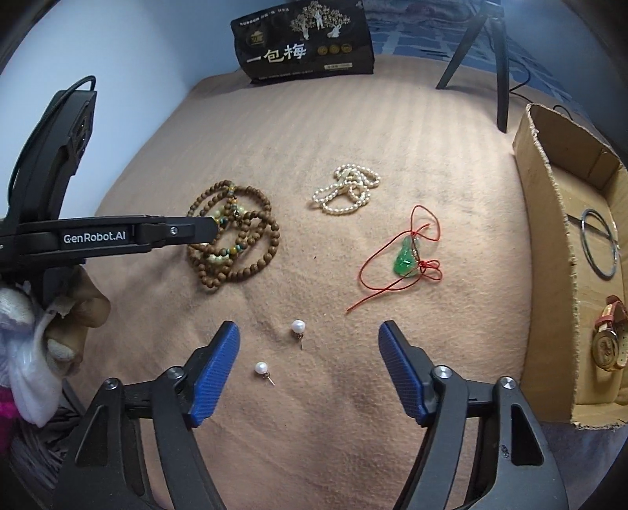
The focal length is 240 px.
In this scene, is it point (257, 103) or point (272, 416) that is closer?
point (272, 416)

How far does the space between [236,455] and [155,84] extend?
686 mm

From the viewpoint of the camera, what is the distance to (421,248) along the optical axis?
158mm

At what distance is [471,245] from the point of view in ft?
0.48

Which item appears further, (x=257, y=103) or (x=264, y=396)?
(x=257, y=103)

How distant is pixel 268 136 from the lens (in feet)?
0.88

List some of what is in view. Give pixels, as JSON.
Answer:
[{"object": "open cardboard box", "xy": [550, 220]}, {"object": "watch", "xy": [608, 345]}, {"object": "metal bangle", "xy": [599, 243]}, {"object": "pearl strand", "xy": [347, 190]}, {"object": "black snack bag", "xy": [306, 43]}]

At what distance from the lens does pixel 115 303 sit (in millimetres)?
222

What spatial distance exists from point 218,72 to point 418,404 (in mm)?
805

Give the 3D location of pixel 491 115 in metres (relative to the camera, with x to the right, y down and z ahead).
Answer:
(0.237, -0.188, 0.203)

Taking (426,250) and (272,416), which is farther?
(426,250)

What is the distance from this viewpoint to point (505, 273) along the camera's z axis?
13.1 cm

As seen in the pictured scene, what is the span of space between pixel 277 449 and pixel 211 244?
177 millimetres

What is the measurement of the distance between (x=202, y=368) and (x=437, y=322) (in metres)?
0.13

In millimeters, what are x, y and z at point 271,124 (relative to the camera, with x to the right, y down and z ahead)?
(-50, -181, 281)

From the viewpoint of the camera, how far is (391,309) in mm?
146

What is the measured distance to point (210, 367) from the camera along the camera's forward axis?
76 mm

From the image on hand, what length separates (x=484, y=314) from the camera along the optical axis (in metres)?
0.12
